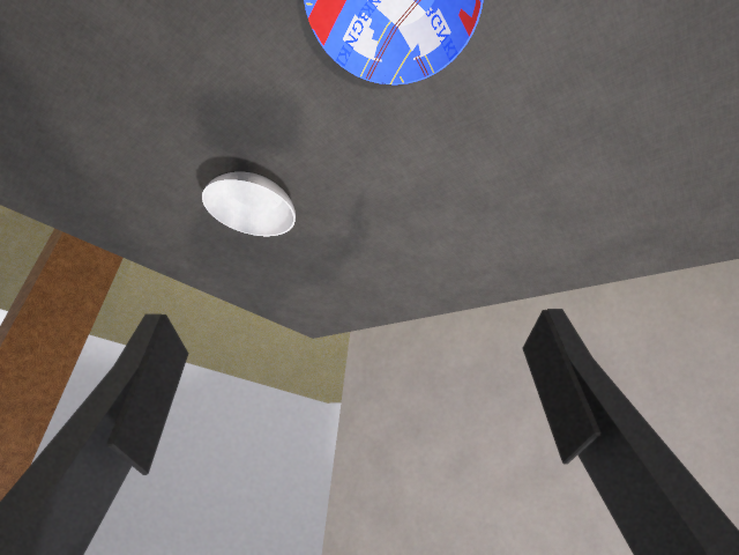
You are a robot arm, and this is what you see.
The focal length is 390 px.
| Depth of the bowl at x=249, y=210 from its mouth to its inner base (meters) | 0.024 m |
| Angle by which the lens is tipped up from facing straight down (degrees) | 63° |
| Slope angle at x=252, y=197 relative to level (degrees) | 0° |
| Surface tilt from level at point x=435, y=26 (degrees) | 46° |
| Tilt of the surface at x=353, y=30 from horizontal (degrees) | 47° |
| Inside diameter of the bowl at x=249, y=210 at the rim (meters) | 0.092 m |
